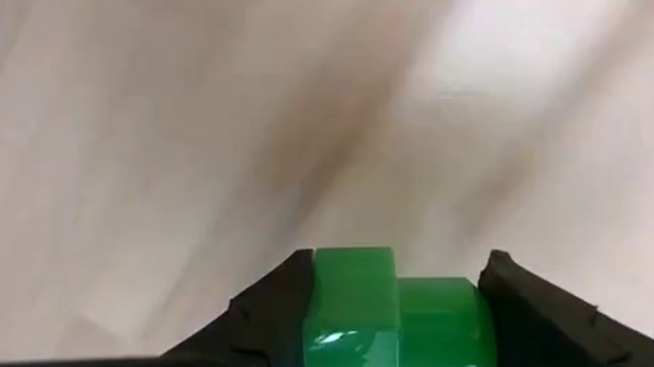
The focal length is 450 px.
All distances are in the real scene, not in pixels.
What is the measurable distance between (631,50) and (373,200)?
8.3 cm

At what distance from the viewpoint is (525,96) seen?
12.2 cm

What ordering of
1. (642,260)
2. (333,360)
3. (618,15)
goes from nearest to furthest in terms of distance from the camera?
(333,360) < (618,15) < (642,260)

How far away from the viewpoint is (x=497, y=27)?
116 mm

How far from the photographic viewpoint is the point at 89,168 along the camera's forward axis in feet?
0.43

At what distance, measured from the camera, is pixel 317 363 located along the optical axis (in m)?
0.08

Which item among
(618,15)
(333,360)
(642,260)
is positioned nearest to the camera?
(333,360)

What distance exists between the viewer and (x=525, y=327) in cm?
7.7

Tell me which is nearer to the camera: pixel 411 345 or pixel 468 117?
pixel 411 345

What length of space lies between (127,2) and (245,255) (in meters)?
0.07

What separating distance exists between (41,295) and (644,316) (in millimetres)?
197

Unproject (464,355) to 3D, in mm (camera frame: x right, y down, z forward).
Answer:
(26, 32, 81)

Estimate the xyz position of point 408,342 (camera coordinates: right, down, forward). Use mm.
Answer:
(15, 30, 82)

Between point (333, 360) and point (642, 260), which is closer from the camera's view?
point (333, 360)

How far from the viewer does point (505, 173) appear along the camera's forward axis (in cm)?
12.9

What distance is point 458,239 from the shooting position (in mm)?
136

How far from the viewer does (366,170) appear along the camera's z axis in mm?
129

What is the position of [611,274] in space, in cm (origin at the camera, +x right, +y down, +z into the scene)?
(9.4, 3.0, 13.9)

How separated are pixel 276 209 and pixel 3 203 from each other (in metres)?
0.08

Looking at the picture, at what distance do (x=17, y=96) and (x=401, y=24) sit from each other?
0.10m

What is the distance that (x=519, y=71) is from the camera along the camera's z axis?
0.12m

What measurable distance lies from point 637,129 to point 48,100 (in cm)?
16.5
